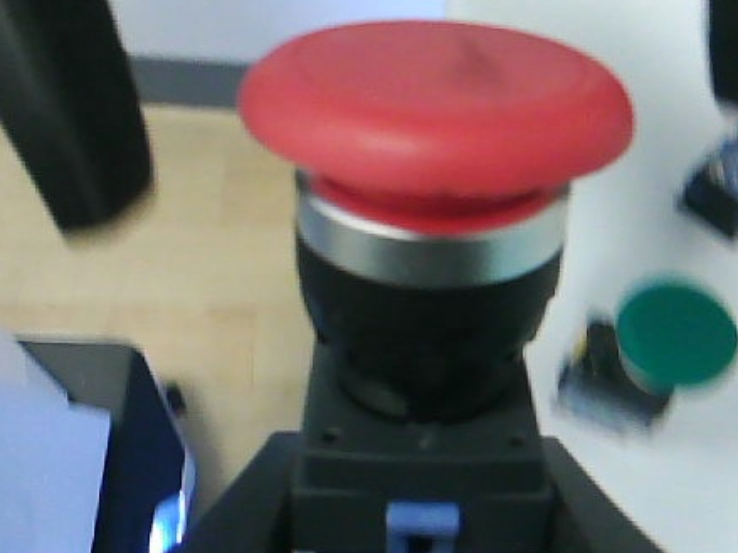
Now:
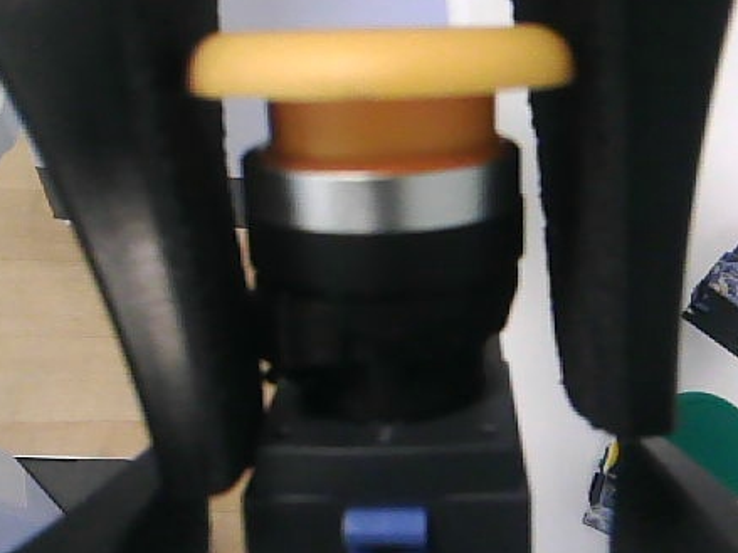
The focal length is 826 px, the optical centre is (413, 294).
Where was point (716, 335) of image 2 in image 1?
[709, 227]
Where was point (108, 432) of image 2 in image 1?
[109, 314]
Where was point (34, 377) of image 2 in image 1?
[34, 260]
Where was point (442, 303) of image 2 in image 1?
moved
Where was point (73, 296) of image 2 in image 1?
hidden
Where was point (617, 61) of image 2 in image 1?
moved
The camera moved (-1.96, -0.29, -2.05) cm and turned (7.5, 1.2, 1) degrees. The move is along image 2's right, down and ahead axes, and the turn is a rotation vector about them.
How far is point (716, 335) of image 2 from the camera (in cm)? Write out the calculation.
Match in image 1: (709, 227)
Lens distortion: small
With the camera's turn undone = (709, 227) rotated by (-7.5, -1.2, -1) degrees = (689, 330)
Disparity in x = 689 − 716 = -27 px
Pixels from centre = 689 − 413 = 276 px
Depth = (focal length × move right − pixels from centre × move ahead) / disparity = (826 × (-1.96) − 276 × (-2.05)) / (-27) = (-1618.96 − (-565.8)) / (-27) = -1053.16 / (-27) = 39.0 cm
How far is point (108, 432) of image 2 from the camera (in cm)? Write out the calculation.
Match in image 1: (109, 314)
Lens distortion: small
With the camera's turn undone = (109, 314) rotated by (-7.5, -1.2, -1) degrees = (87, 429)
Disparity in x = 87 − 108 = -21 px
Pixels from centre = 87 − 413 = -326 px
Depth = (focal length × move right − pixels from centre × move ahead) / disparity = (826 × (-1.96) − (-326) × (-2.05)) / (-21) = (-1618.96 − 668.3) / (-21) = -2287.26 / (-21) = 108.9 cm
